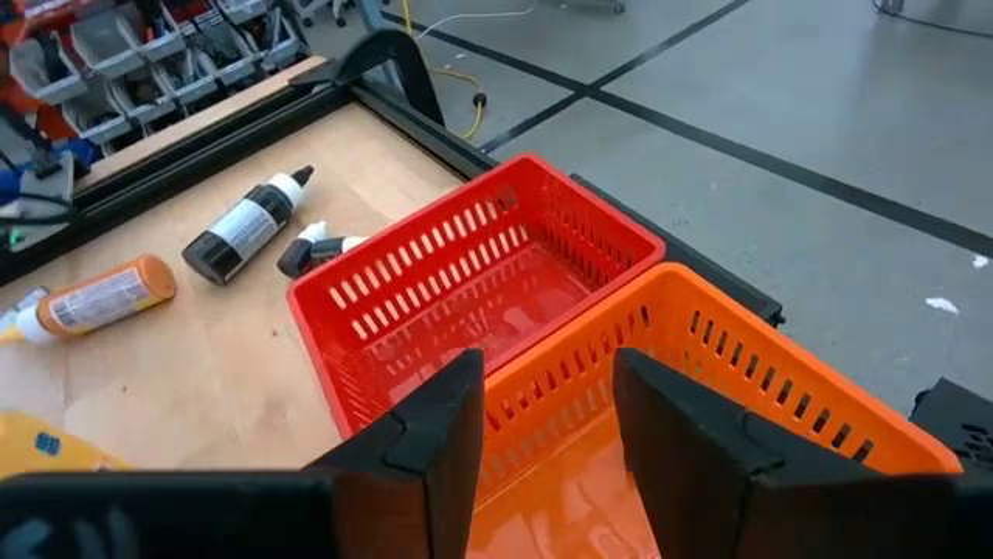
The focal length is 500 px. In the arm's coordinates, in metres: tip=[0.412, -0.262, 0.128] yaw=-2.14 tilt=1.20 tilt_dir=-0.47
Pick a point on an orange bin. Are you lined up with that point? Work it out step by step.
Orange bin: pixel (757, 361)
Where the gripper would land, going straight down: (601, 556)
Offset right in the picture ≈ 0.067 m
Offset up in the picture ≈ 0.045 m
Picture right, in the arm's axes = (cos(yaw), sin(yaw)) = (cos(-2.14), sin(-2.14)) = (-0.539, -0.842)
Picture up, in the arm's axes = (-sin(yaw), cos(yaw)) = (0.842, -0.539)
Move = offset right × picture right + offset up × picture up = 0.067 × (-0.539, -0.842) + 0.045 × (0.842, -0.539) = (0.002, -0.081) m
Target = tip + move = (0.412, -0.262) + (0.002, -0.081) = (0.414, -0.343) m
Distance to move = √(0.002² + (-0.081)²) = 0.081 m
Lined up (within 0.02 m)? 0.081 ≥ 0.02, so no
